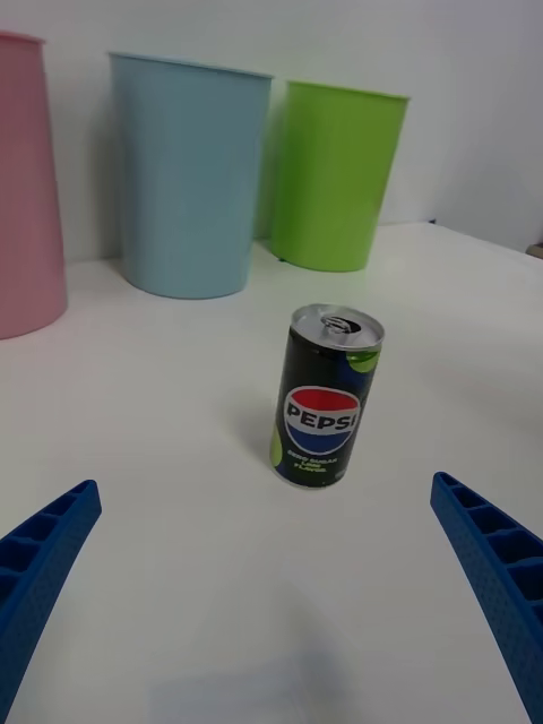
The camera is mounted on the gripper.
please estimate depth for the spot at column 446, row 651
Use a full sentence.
Measured from the camera, the spot at column 446, row 651 is 199 mm away.
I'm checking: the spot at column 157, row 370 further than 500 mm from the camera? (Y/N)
N
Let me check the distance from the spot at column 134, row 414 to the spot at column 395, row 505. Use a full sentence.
The straight-line distance between the spot at column 134, row 414 and the spot at column 395, row 505 is 190 mm.
